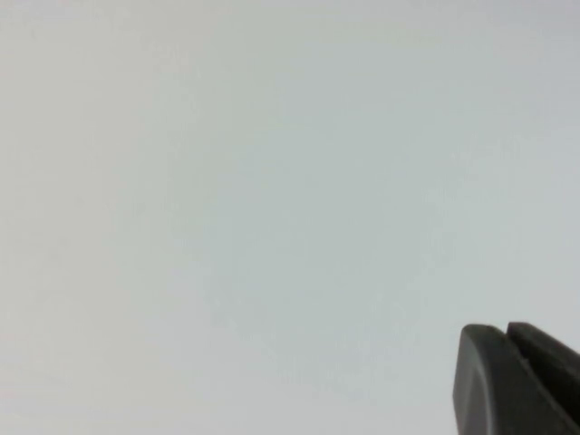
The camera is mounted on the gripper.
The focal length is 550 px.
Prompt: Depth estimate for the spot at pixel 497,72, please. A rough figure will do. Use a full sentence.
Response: The camera sees the spot at pixel 497,72 at a depth of 63 centimeters.

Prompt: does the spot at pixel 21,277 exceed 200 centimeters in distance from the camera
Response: No.

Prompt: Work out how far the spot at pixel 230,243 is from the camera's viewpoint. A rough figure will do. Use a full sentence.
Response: From where the picture was taken, the spot at pixel 230,243 is about 67 centimeters away.

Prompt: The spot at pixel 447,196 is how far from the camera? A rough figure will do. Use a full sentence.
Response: In camera coordinates, the spot at pixel 447,196 has a depth of 65 centimeters.

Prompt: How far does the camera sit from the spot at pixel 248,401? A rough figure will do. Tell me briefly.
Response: The spot at pixel 248,401 sits 68 centimeters from the camera.

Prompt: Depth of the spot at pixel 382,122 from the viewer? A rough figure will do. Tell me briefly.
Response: The spot at pixel 382,122 sits 65 centimeters from the camera.

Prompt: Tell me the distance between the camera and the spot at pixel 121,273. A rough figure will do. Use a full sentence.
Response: The distance between the camera and the spot at pixel 121,273 comes out to 67 centimeters.

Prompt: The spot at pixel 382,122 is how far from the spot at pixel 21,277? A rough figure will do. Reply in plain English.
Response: Straight-line distance, the spot at pixel 21,277 to the spot at pixel 382,122: 48 centimeters.

